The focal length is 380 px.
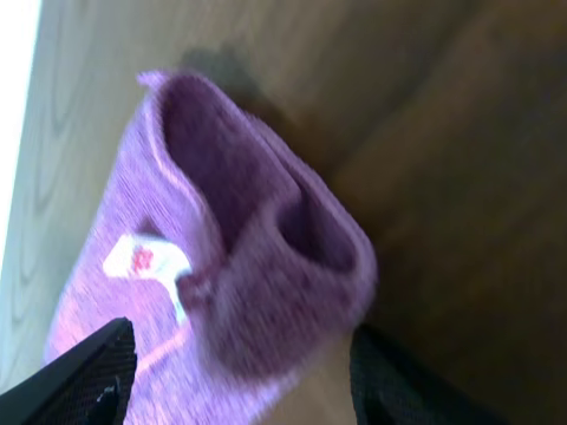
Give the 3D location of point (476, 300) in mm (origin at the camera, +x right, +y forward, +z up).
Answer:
(38, 80, -18)

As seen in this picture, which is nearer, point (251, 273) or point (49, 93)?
point (251, 273)

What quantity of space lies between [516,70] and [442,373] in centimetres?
6.2

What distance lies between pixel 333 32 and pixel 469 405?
8.7cm

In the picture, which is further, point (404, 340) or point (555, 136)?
point (404, 340)

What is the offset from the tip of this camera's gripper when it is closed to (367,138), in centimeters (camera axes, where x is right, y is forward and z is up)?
(3.0, 0.1, 5.2)

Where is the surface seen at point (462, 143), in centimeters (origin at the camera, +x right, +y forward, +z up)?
(3.6, 8.1, 1.4)

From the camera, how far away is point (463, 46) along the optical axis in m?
0.080

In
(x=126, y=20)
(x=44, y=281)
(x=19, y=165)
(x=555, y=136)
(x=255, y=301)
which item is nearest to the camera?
(x=555, y=136)

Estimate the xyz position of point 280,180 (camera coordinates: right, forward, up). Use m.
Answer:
(-0.001, 0.100, 0.008)

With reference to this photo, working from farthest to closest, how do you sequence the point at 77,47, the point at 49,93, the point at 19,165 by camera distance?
the point at 19,165 > the point at 49,93 > the point at 77,47

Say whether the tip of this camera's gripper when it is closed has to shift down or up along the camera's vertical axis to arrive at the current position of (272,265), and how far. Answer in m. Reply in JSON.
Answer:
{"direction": "up", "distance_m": 0.022}

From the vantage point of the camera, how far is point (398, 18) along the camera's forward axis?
0.291 feet

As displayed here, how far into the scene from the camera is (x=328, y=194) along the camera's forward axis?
99 mm

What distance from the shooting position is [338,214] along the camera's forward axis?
0.095 m

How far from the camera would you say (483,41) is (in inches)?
3.05

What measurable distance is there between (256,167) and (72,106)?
0.685 ft

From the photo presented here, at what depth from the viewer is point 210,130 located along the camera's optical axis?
0.111m

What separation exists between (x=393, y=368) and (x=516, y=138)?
5.0 cm

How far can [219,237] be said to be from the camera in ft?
0.339

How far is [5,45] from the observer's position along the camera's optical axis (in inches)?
12.46

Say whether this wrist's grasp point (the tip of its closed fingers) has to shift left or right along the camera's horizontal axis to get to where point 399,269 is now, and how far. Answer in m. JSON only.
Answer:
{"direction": "right", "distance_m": 0.036}

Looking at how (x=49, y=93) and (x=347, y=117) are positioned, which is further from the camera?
(x=49, y=93)

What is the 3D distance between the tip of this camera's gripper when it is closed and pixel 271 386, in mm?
11

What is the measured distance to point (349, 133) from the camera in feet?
0.324

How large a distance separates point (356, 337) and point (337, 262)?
18 mm

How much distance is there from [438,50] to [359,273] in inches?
1.98
